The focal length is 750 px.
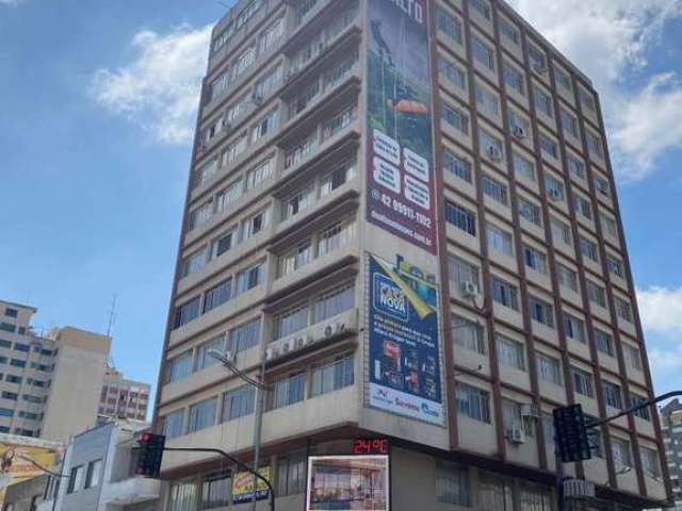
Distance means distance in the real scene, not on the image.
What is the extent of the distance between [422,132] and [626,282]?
2050 cm

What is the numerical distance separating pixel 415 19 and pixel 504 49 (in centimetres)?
958

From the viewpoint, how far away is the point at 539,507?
35469mm

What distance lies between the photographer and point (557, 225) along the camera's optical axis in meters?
45.5

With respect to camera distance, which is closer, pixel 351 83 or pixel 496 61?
pixel 351 83

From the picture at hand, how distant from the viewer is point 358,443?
29188mm

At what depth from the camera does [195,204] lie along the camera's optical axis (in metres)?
48.6

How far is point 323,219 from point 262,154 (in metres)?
9.50

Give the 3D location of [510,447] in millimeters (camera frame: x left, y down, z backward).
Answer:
(-7559, 8555, -33344)

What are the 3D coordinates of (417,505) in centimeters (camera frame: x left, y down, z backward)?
(-302, 990, -2970)

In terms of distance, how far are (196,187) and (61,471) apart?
22058 mm

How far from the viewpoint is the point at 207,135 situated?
5088 cm

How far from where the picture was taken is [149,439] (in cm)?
2650

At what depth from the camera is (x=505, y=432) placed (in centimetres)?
3350

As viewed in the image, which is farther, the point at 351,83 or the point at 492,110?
the point at 492,110

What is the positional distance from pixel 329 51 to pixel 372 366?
18151mm

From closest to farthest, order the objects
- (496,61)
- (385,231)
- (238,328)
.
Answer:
(385,231)
(238,328)
(496,61)

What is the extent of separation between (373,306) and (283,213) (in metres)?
11.0

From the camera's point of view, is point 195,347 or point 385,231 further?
point 195,347

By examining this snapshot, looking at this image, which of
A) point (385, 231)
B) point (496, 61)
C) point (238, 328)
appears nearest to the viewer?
point (385, 231)

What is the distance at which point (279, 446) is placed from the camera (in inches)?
1261

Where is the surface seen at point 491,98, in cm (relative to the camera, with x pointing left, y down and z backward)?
(-892, -930, -4434)

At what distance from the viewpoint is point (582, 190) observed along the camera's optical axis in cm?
4938
